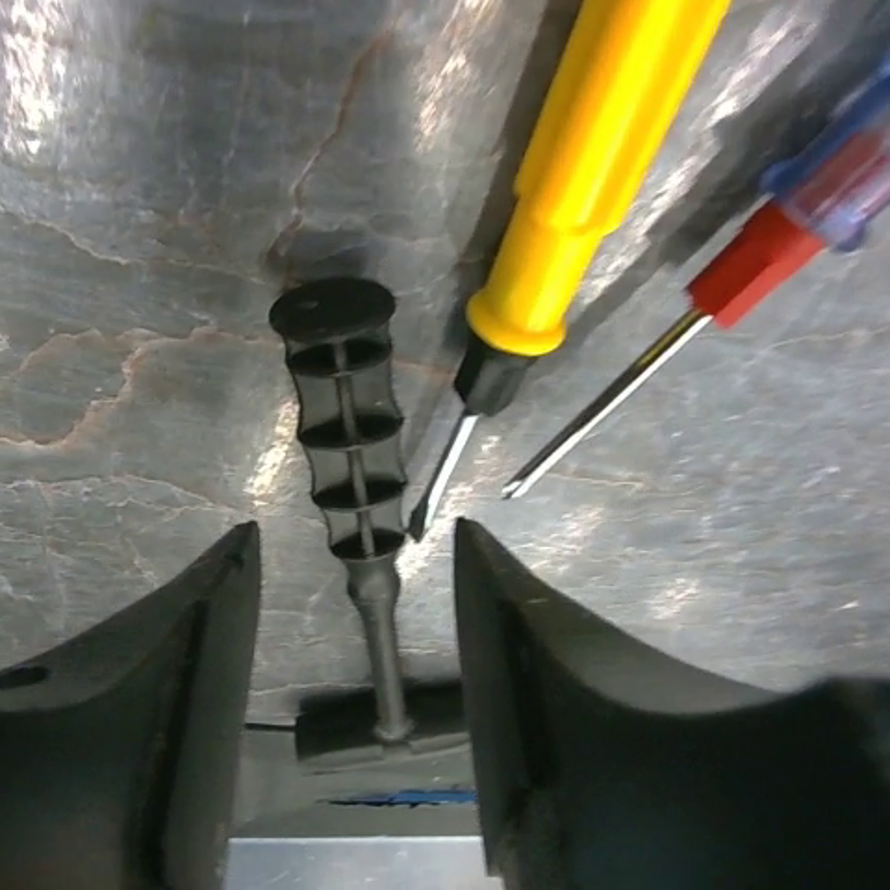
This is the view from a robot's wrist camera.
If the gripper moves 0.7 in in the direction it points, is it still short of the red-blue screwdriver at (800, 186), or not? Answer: Yes
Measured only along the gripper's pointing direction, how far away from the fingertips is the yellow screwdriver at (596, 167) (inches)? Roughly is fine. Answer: 1 in
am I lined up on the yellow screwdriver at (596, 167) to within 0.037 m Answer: No
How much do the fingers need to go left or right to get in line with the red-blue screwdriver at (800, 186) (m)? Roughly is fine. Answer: Right by 0.08 m
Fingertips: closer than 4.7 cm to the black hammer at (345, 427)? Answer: Yes
